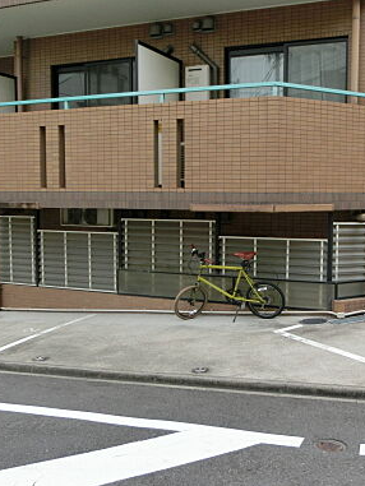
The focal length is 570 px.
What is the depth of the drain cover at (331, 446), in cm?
351.5
